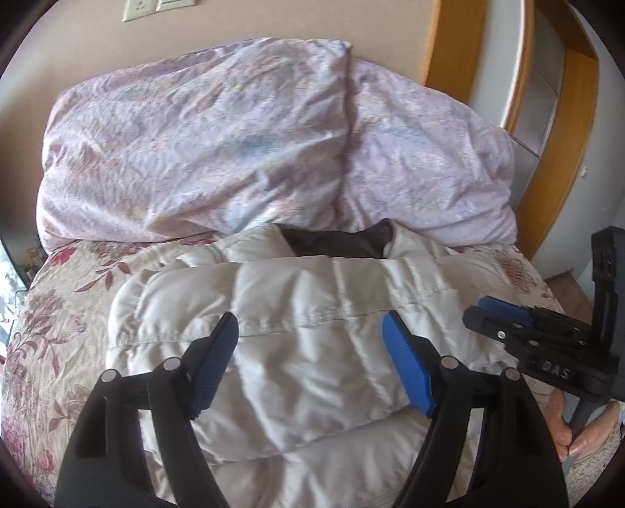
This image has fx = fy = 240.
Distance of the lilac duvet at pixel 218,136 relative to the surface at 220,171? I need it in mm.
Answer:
~54 mm
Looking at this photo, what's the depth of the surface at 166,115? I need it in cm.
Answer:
Its depth is about 26.9 cm.
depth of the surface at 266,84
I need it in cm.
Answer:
Its depth is about 28.7 cm.
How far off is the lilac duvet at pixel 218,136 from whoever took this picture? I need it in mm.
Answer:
Around 300 mm.
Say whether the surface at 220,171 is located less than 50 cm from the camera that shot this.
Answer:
Yes.
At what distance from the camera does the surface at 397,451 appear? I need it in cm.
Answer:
Depth: 13.5 cm.
